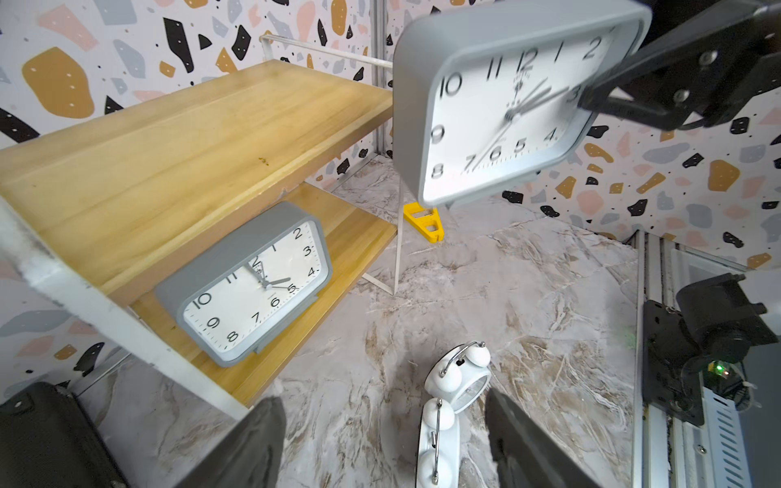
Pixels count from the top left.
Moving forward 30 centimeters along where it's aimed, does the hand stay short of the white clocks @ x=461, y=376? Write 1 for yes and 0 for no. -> 0
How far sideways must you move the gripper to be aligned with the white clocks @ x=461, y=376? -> 9.3 centimeters to the right
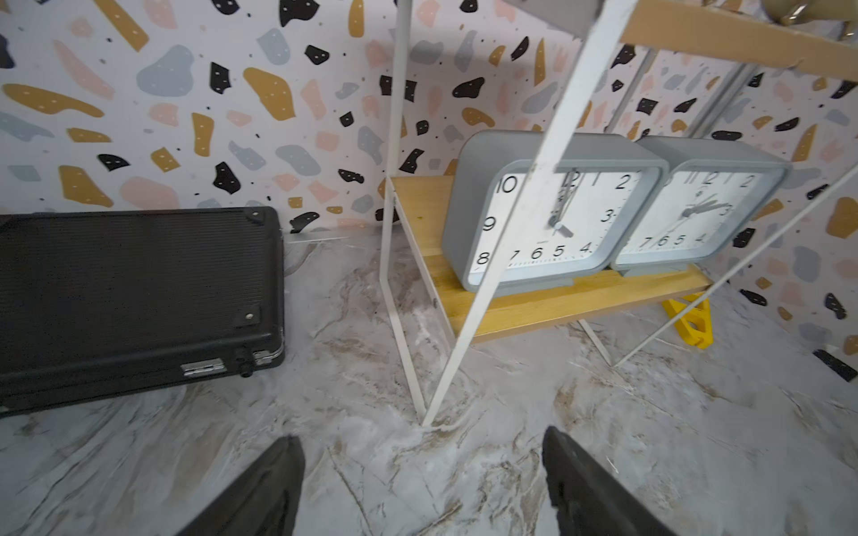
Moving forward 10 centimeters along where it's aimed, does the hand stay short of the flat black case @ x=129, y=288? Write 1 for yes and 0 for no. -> 1
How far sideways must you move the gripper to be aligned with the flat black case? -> 29.1 centimeters to the left
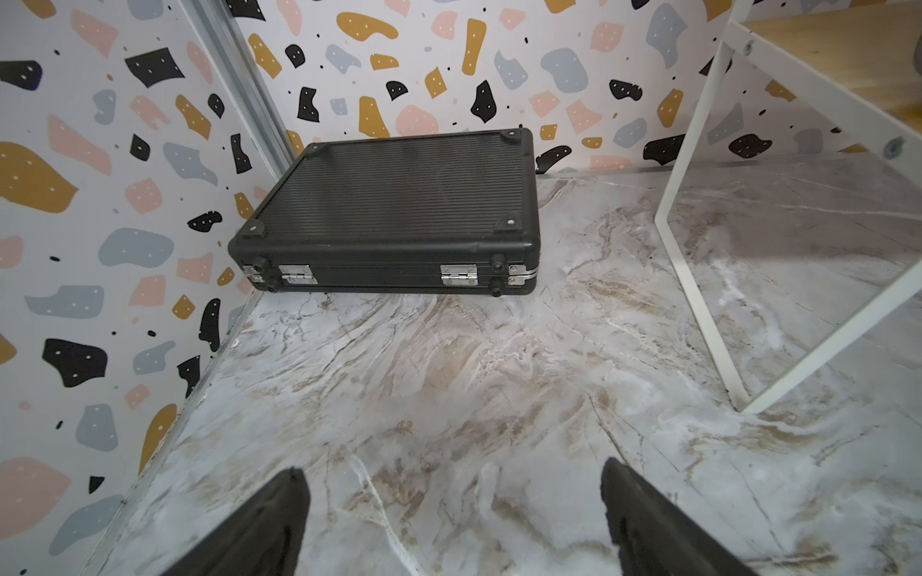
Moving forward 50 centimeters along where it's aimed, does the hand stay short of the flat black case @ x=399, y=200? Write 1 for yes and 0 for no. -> 0
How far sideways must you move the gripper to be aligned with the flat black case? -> 5.6 centimeters to the left
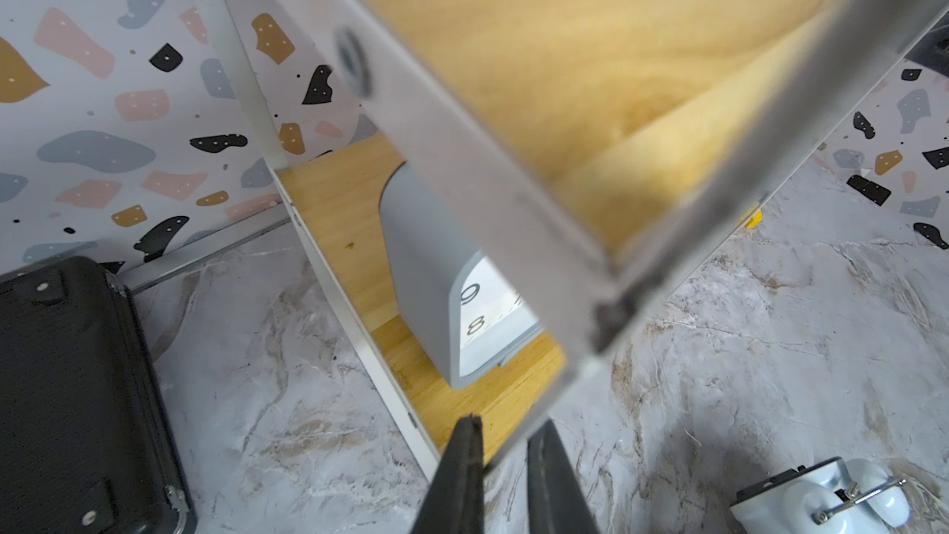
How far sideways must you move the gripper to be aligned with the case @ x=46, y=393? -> 28.1 centimeters to the left
